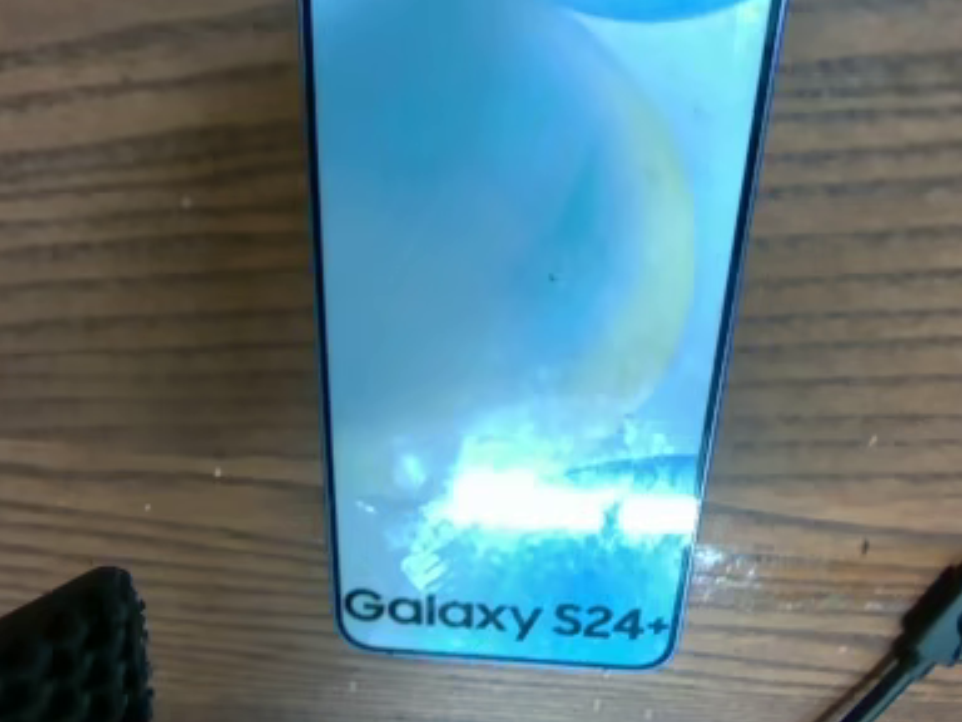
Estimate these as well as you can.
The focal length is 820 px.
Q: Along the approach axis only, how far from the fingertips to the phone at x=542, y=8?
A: 63 mm in the pointing direction.
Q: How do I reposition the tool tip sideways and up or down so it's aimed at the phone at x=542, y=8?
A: The move is 2 mm to the right and 61 mm up.
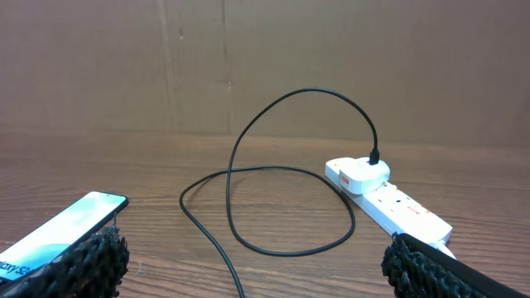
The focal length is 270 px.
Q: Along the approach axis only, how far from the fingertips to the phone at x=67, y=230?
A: 203 mm in the pointing direction.
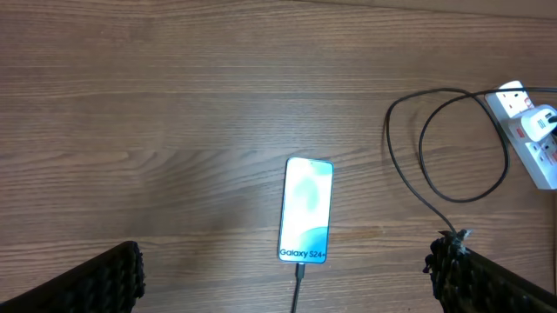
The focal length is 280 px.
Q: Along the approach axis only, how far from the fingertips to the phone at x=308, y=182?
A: 311 mm in the pointing direction.
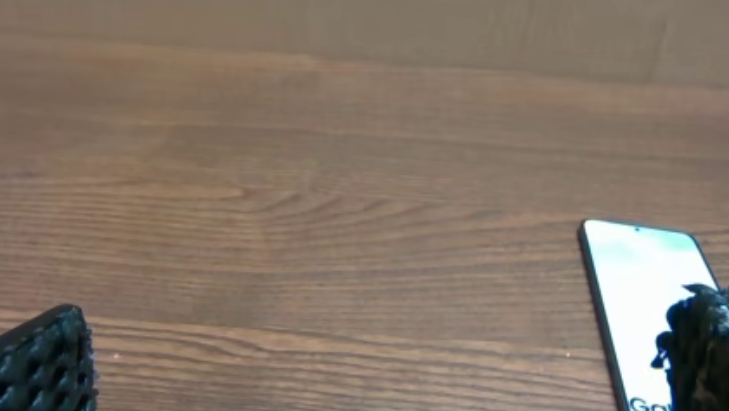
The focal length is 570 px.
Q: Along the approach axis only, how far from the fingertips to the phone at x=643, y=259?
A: 216 mm in the pointing direction.
